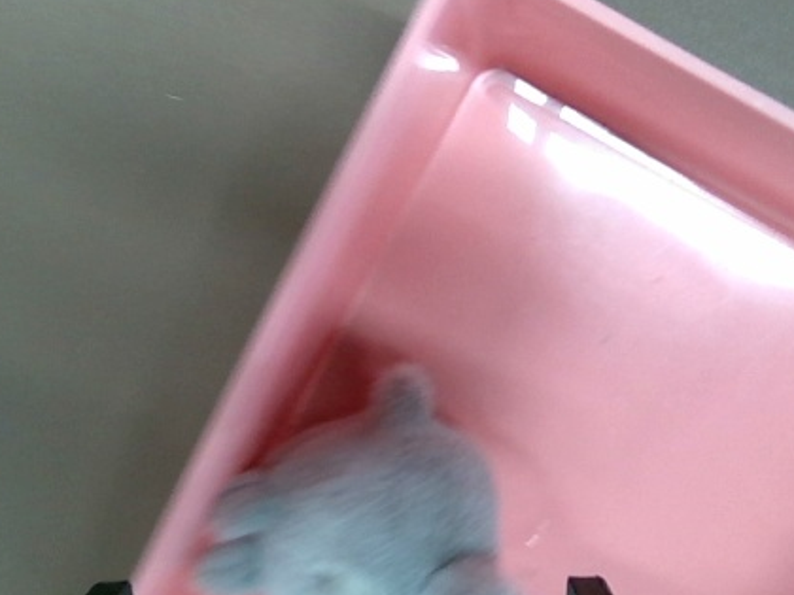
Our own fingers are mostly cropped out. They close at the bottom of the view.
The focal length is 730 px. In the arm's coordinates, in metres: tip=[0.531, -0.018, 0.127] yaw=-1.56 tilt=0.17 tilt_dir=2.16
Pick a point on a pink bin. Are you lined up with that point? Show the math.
Pink bin: pixel (707, 331)
Going straight down, the gripper lands at: (398, 458)
Offset right in the picture: about 0.107 m
Offset up in the picture: about 0.035 m
Picture right, in the arm's axes = (cos(yaw), sin(yaw)) = (cos(-1.56), sin(-1.56)) = (0.011, -1.000)
Picture up, in the arm's axes = (-sin(yaw), cos(yaw)) = (1.000, 0.011)
Move = offset right * picture right + offset up * picture up = 0.107 * (0.011, -1.000) + 0.035 * (1.000, 0.011) = (0.036, -0.107) m
Goal = tip + move = (0.531, -0.018) + (0.036, -0.107) = (0.567, -0.125) m
Distance to move = sqrt(0.036^2 + (-0.107)^2) = 0.113 m
Lined up (within 0.02 m)? 0.113 >= 0.02, so no
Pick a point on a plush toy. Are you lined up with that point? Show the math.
Plush toy: pixel (363, 539)
Going straight down, the gripper lands at: (398, 458)
Offset right in the picture: about -0.009 m
Offset up in the picture: about -0.021 m
Picture right, in the arm's axes = (cos(yaw), sin(yaw)) = (cos(-1.56), sin(-1.56)) = (0.011, -1.000)
Picture up, in the arm's axes = (-sin(yaw), cos(yaw)) = (1.000, 0.011)
Move = offset right * picture right + offset up * picture up = -0.009 * (0.011, -1.000) + (-0.021) * (1.000, 0.011) = (-0.021, 0.009) m
Goal = tip + move = (0.531, -0.018) + (-0.021, 0.009) = (0.510, -0.009) m
Distance to move = sqrt((-0.021)^2 + 0.009^2) = 0.023 m
Lined up (within 0.02 m)? 0.023 >= 0.02, so no
